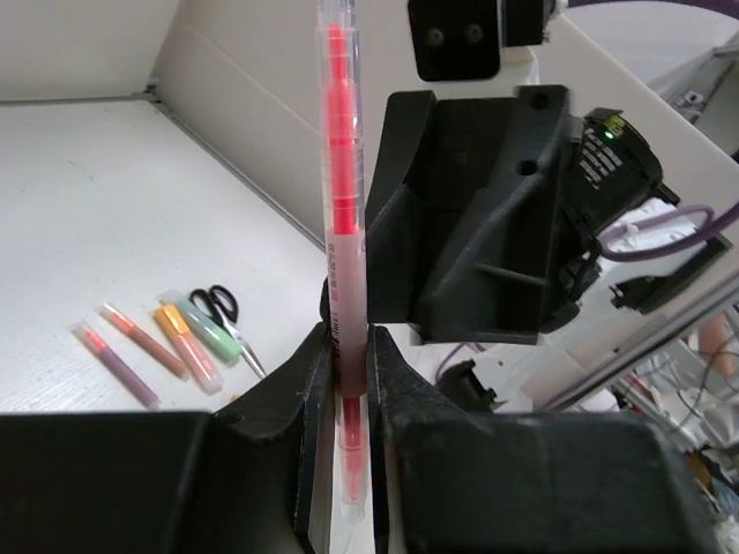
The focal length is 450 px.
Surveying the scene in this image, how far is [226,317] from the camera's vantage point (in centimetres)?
59.2

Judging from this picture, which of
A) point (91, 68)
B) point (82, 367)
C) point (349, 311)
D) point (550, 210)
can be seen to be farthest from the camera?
point (91, 68)

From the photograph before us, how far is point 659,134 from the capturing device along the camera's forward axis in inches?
26.84

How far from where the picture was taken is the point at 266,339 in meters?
0.614

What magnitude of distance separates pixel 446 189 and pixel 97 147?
667 millimetres

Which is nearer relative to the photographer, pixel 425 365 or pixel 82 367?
pixel 82 367

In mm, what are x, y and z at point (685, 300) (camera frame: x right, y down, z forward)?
(536, 29, 767)

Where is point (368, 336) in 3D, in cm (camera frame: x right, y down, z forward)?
(-0.1, 1.5, 12.9)

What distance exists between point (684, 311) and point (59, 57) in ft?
3.526

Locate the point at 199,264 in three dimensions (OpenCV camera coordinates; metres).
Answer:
(-0.243, -0.026, 0.631)

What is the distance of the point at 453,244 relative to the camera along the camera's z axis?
14.1cm

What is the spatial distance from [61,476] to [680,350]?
989mm

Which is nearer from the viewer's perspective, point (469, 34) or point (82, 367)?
point (469, 34)

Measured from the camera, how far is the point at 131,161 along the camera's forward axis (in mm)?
693

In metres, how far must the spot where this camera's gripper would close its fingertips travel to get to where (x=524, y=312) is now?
0.071

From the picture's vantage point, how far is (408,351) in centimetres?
79.8

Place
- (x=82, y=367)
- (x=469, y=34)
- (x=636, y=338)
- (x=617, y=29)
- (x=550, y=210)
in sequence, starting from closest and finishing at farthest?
(x=550, y=210) → (x=469, y=34) → (x=82, y=367) → (x=636, y=338) → (x=617, y=29)

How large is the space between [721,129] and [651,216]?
1855mm

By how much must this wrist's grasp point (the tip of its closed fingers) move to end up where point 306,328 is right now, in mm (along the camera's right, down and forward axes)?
(-94, 51, 530)

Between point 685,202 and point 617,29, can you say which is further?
point 617,29

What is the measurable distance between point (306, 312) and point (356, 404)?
1.916ft

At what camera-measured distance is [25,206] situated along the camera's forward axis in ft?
1.720

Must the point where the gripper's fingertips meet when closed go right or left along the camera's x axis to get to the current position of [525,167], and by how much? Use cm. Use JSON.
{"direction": "right", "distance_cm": 6.3}

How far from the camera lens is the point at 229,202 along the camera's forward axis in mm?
778

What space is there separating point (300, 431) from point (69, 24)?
798 millimetres

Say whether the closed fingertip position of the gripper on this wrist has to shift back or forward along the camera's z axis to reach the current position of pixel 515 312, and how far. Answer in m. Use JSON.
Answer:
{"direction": "forward", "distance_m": 0.028}

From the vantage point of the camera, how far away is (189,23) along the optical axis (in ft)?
2.696
